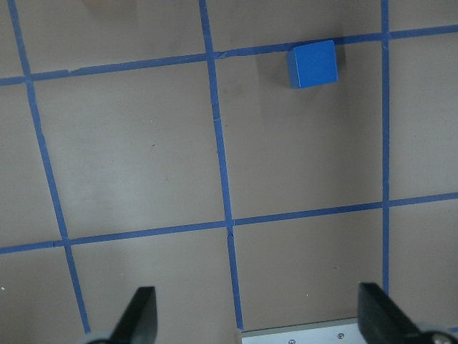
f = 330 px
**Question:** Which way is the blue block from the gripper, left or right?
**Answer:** Right

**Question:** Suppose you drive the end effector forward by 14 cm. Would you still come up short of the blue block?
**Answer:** Yes

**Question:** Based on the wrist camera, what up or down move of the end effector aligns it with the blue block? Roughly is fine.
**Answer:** Up by 16 cm

